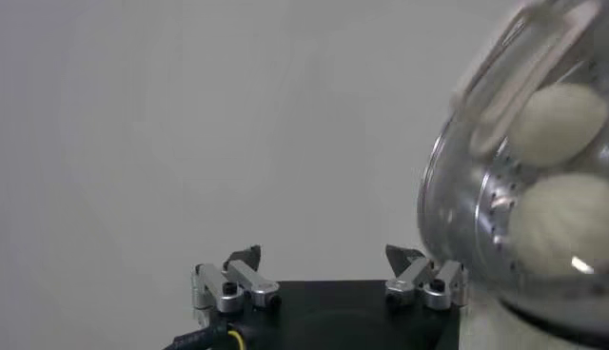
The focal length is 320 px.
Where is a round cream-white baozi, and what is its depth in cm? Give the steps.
Location: (559, 122)
Edge pixels: (530, 97), (581, 149)
Span in the image = sqrt((581 - 530)^2 + (149 - 97)^2) = 73 px
Physical span ≈ 6.4 cm
Distance = focal length * physical span / span in the image = 320 * 6.4 / 73 = 28.1 cm
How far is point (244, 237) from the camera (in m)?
0.65
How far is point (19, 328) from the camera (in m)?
0.72
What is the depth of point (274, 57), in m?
0.57
